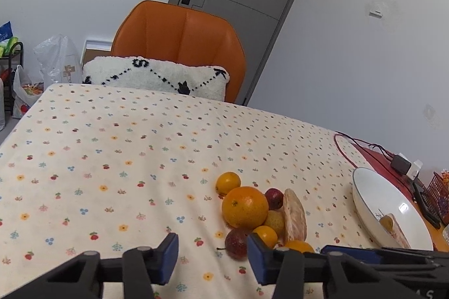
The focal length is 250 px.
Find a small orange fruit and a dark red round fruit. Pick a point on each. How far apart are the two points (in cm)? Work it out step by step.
Small orange fruit: pixel (229, 181), depth ~ 25.5 cm
Dark red round fruit: pixel (236, 239), depth ~ 19.7 cm
Gap in the image plane ~ 4.8 cm
Depth gap = 25.5 - 19.7 = 5.8 cm
Distance = sqrt(gap in the image plane**2 + depth gap**2) = sqrt(4.8**2 + 5.8**2) = 7.5 cm
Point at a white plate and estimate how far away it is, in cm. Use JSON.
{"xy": [376, 197], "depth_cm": 37.9}
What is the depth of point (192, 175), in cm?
27.0
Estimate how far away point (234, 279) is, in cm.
18.8
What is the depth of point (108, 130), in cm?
28.1
